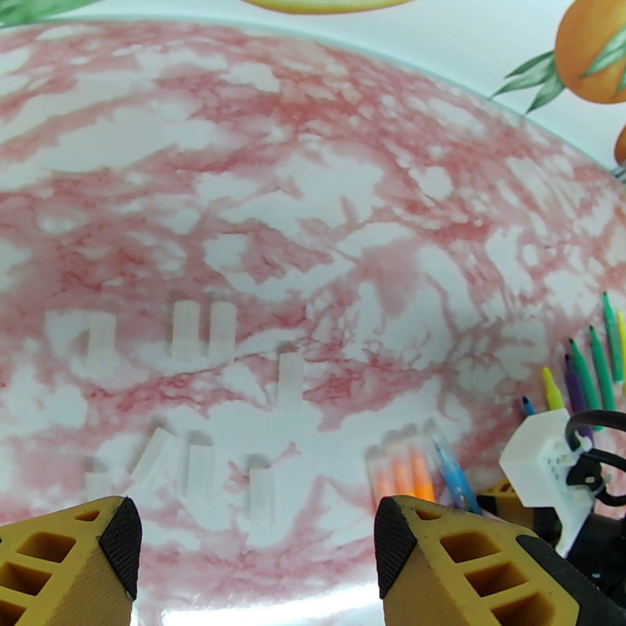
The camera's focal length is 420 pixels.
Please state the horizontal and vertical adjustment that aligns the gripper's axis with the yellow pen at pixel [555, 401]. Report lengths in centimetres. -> 29.3 centimetres to the right, 12.6 centimetres down
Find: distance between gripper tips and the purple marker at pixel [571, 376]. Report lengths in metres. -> around 0.400 metres
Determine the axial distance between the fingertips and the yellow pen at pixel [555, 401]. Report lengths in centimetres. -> around 15.8 centimetres
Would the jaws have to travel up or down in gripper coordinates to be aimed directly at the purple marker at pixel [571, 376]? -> down
